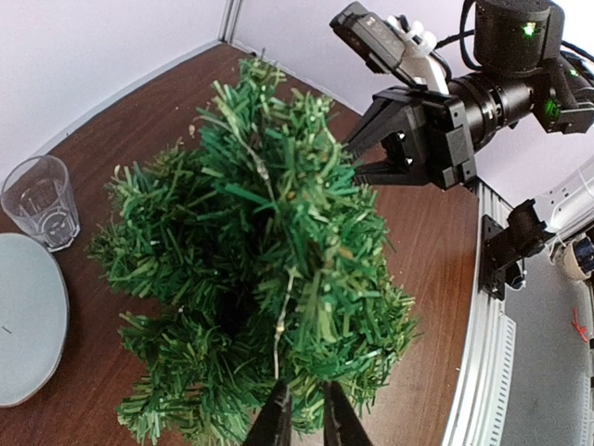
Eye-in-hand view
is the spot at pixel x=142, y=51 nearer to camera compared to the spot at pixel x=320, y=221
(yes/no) no
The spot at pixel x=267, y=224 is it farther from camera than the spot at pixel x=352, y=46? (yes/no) no
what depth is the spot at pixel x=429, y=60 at It's about 18.4 centimeters away.
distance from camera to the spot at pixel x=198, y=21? It's 54.1 centimeters away.
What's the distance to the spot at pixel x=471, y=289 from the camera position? Estimated at 49.2 centimeters.
